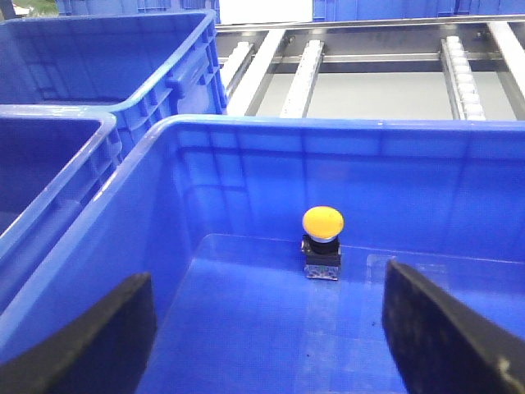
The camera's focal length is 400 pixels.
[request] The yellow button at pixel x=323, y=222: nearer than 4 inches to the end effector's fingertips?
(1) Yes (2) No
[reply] (2)
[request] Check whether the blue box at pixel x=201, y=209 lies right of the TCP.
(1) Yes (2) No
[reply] (2)
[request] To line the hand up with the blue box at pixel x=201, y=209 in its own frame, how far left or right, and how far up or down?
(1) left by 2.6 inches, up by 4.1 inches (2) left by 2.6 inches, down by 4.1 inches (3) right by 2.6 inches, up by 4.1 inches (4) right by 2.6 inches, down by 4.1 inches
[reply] (2)
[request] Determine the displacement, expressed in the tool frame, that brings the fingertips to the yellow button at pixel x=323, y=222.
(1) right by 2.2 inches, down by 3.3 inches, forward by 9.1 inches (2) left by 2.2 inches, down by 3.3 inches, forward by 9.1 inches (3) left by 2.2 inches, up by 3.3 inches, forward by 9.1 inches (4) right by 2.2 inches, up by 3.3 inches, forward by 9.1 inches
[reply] (1)
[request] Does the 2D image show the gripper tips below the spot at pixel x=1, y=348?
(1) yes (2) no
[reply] (2)
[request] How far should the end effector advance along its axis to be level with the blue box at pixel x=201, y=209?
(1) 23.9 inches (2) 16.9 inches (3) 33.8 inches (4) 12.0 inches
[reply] (4)
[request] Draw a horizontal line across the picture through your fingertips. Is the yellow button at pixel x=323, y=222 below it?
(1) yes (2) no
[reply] (2)
